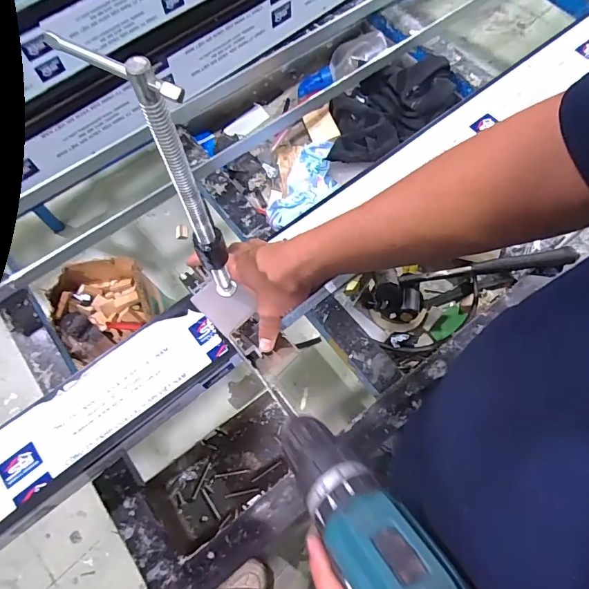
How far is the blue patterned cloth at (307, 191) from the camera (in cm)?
73.2
